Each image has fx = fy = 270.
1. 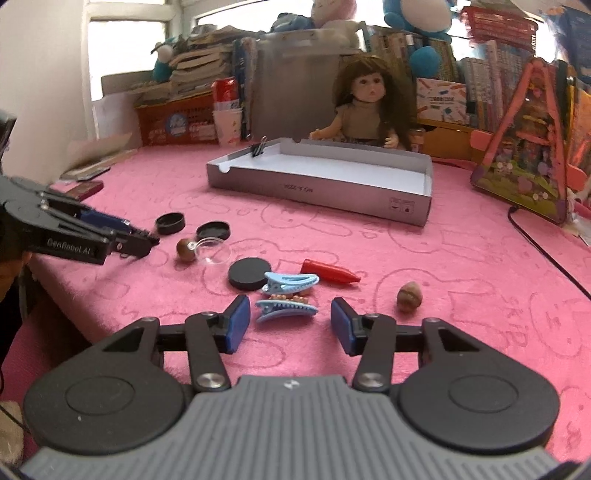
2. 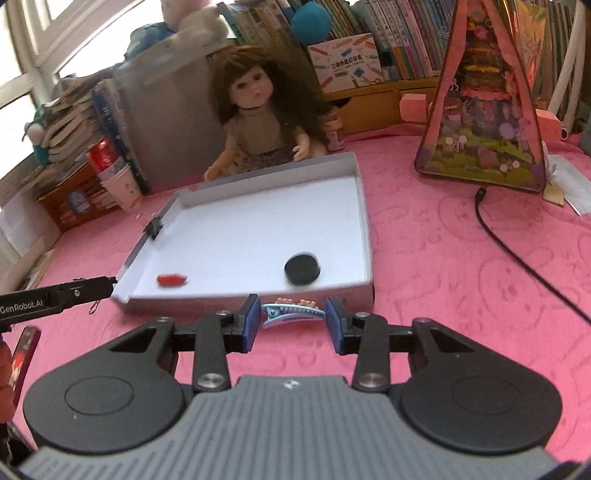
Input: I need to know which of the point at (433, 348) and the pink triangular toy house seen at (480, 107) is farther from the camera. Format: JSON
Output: {"result": "pink triangular toy house seen at (480, 107)"}
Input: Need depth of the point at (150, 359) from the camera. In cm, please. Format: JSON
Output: {"result_cm": 6.1}
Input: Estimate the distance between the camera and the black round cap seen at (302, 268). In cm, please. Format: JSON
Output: {"result_cm": 25.9}
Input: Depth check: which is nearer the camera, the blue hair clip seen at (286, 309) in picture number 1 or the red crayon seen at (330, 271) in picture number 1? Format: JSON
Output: {"result": "blue hair clip"}
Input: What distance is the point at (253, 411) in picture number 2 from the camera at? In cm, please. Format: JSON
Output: {"result_cm": 4.7}
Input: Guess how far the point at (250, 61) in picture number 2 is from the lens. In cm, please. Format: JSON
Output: {"result_cm": 33.5}
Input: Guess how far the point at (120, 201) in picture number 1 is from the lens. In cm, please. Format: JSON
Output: {"result_cm": 36.6}
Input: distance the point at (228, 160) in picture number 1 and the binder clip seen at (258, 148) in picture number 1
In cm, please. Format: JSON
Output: {"result_cm": 8.2}
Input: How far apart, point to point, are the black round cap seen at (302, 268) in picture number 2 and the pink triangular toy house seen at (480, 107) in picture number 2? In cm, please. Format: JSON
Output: {"result_cm": 27.7}
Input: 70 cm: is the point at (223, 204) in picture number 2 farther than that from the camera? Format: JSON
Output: {"result": false}
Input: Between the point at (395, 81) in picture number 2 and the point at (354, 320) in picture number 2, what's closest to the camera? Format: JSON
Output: {"result": "point at (354, 320) in picture number 2"}
